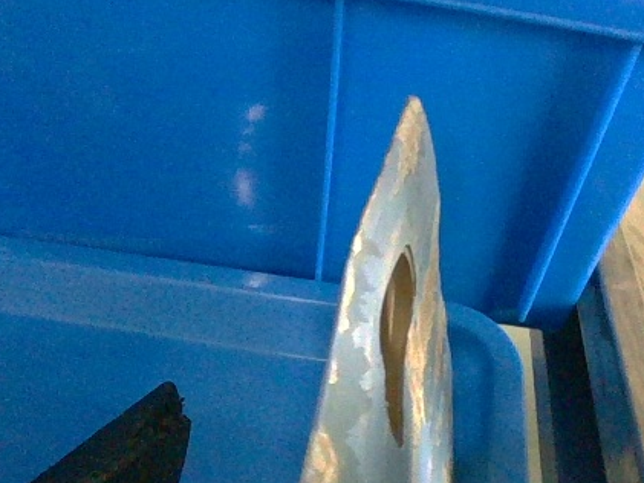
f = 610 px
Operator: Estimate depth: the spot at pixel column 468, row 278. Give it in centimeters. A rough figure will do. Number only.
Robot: 27
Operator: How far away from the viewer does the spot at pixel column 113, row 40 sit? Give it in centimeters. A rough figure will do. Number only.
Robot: 22
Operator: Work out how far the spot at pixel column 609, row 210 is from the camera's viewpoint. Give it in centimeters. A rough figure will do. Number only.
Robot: 24
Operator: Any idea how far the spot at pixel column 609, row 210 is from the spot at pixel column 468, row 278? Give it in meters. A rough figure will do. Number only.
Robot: 0.07
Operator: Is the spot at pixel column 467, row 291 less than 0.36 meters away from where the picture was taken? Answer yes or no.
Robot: yes
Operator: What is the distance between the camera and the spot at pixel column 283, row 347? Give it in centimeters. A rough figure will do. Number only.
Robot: 28
